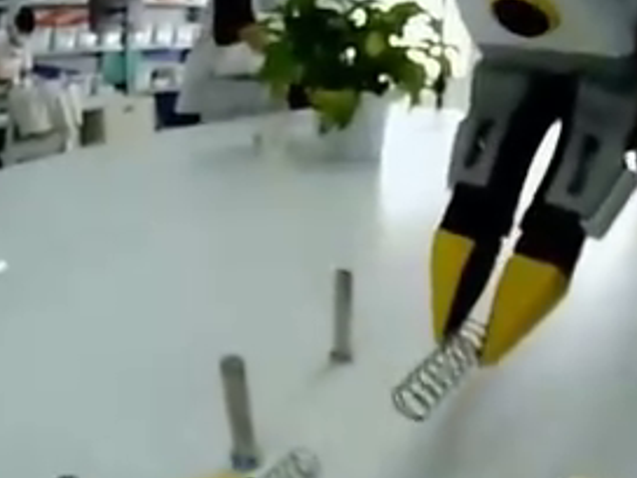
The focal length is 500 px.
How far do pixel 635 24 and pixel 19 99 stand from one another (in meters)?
2.93

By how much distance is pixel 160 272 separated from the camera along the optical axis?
0.43 metres

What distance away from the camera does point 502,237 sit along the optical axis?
207 mm

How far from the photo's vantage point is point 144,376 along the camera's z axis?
28.8 centimetres

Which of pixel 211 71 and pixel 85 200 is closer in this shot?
pixel 85 200

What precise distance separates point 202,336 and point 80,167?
2.484 feet

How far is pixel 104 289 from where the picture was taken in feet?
1.33

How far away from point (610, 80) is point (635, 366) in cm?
20.6

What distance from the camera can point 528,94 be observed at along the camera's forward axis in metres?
0.20

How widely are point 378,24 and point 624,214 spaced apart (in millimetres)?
516

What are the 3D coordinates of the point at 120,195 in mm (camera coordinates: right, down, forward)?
(-300, -65, 703)

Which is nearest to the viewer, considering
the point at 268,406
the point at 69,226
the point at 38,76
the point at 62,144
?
the point at 268,406

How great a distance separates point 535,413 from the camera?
0.795ft

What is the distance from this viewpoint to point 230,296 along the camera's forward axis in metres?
0.39

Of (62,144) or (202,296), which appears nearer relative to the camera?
(202,296)

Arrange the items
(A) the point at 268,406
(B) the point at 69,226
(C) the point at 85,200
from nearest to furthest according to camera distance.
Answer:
(A) the point at 268,406, (B) the point at 69,226, (C) the point at 85,200

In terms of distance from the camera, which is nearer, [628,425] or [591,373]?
[628,425]

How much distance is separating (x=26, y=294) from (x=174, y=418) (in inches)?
9.36

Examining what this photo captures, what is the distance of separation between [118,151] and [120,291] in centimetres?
78.9

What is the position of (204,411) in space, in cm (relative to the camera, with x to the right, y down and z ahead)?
(-6.6, 9.3, 25.9)

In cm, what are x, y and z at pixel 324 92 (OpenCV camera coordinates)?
(0.4, -25.4, 83.9)

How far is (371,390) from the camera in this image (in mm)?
275

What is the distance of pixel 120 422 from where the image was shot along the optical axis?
0.807ft
